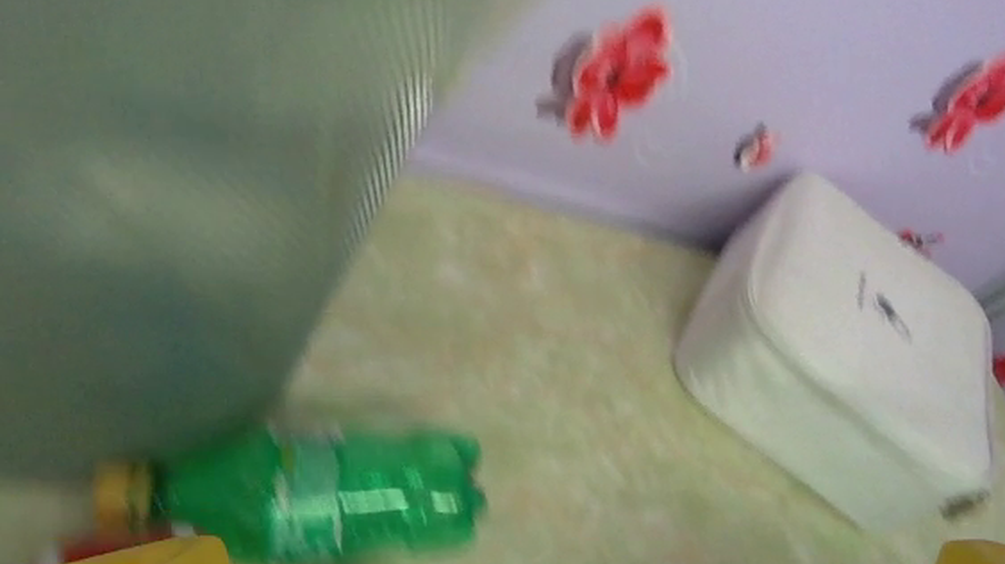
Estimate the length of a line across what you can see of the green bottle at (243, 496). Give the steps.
Physical span ≈ 16.0 cm
Edge pixels: (97, 496), (482, 496)
Span in pixels = 482 − 97 = 385 px
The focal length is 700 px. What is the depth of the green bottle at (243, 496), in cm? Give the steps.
Depth = focal length × physical span / span in pixels = 700 × 16.0 / 385 = 29.1 cm
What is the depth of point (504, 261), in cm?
52.2
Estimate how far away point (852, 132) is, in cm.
61.5
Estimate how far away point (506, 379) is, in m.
0.458
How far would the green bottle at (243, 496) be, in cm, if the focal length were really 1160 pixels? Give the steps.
Depth = focal length × physical span / span in pixels = 1160 × 16.0 / 385 = 48.2 cm
